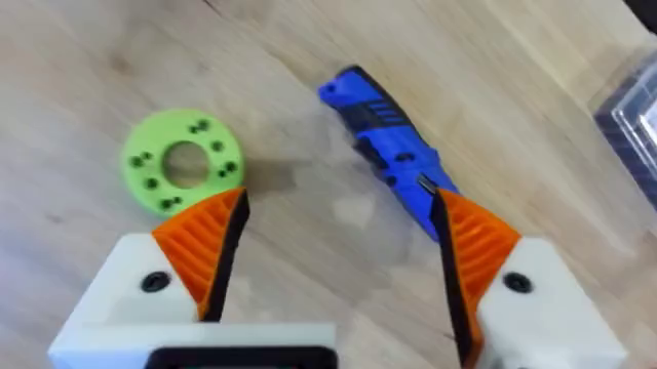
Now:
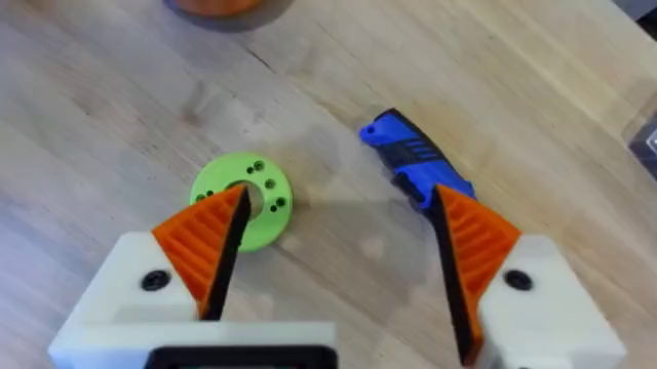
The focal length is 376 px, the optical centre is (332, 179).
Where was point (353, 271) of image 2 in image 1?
[308, 241]
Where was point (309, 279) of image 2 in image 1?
[260, 250]
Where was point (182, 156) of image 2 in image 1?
[110, 110]
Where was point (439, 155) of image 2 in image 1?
[405, 119]
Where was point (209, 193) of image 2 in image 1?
[146, 156]
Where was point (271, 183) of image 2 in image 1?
[219, 146]
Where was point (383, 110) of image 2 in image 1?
[344, 65]
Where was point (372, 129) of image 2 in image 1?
[332, 88]
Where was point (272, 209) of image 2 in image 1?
[220, 174]
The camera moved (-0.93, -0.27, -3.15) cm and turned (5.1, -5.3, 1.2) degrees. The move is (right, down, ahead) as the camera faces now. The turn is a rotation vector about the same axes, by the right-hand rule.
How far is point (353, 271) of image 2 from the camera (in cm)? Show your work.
In image 1: (308, 241)
Lens distortion: small
Without the rotation = (308, 241) rotated by (-5.1, 5.3, -1.2) degrees = (344, 276)
Disparity in x = 344 - 353 = -9 px, too small to triangulate
Depth ~ 36.4 cm
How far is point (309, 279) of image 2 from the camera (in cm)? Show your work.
In image 1: (260, 250)
Lens distortion: small
Without the rotation = (260, 250) rotated by (-5.1, 5.3, -1.2) degrees = (296, 285)
Disparity in x = 296 - 309 = -13 px
Pixels from centre = 296 - 332 = -36 px
Depth = (focal length * move right - pixels from centre * move ahead) / disparity = (376 * (-0.93) - (-36) * (-3.15)) / (-13) = (-349.68 - 113.4) / (-13) = -463.08 / (-13) = 35.6 cm
